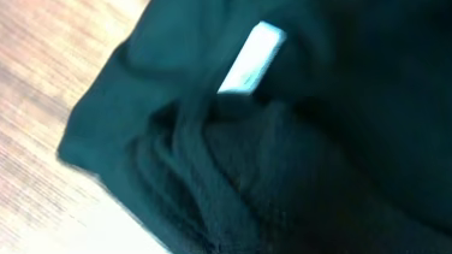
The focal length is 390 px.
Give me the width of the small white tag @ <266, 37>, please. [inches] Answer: 0.5
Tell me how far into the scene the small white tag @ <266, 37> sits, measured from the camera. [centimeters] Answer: 14.9
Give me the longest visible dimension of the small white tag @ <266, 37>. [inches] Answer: 1.1
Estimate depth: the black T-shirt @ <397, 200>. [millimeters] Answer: 152
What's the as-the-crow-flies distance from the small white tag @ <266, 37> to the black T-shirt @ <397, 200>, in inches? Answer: 3.2
